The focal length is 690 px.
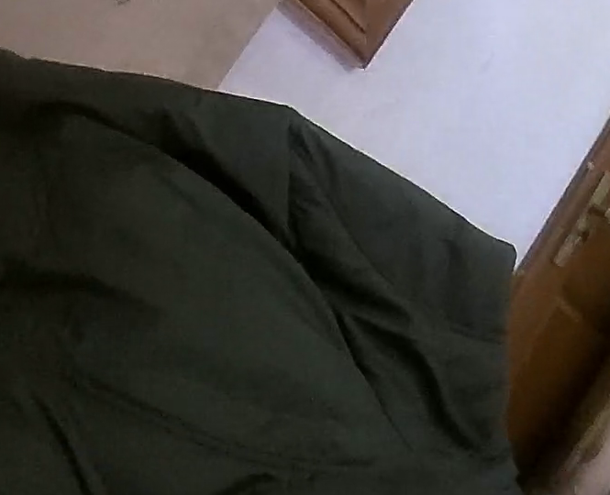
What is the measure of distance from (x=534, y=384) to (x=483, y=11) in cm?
74.4

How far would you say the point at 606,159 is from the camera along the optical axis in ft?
3.310

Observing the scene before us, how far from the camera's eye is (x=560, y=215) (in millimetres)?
991

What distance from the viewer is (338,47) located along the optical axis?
592mm

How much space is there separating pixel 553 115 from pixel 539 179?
0.313 feet

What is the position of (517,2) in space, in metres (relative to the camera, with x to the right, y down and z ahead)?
(0.232, -0.288, 0.724)

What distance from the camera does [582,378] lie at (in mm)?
1299

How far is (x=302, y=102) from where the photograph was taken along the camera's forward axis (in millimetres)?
594

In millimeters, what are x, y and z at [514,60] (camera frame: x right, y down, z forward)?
(238, -227, 761)

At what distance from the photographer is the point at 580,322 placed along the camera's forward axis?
3.952ft

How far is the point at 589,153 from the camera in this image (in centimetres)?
97.7

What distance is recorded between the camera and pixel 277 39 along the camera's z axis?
0.545 m
